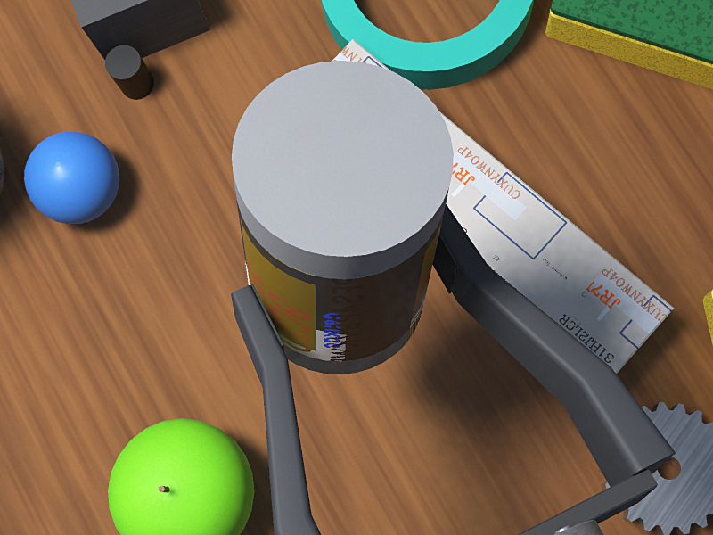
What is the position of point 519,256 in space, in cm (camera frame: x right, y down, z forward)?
(7.1, -0.5, 51.7)

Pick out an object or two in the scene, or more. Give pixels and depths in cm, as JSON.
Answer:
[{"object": "cap", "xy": [129, 72], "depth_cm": 55.4}, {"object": "ball", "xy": [71, 177], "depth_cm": 53.1}]

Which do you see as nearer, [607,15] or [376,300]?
[376,300]

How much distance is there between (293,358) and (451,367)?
0.163 m

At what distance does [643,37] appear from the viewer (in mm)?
536

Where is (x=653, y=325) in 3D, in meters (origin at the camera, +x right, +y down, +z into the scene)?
(0.126, 0.025, 0.507)

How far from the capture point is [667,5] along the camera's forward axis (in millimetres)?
538

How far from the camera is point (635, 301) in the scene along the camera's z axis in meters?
0.510

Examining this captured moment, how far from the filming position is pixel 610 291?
51.2cm

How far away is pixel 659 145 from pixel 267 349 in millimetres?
274

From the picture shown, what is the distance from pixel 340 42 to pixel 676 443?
0.240 meters

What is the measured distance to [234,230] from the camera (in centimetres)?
56.4

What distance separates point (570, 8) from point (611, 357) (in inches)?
6.28

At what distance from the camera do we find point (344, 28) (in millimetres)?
556

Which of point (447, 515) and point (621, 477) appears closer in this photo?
point (621, 477)

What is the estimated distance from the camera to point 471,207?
523mm

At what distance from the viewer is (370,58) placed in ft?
1.775
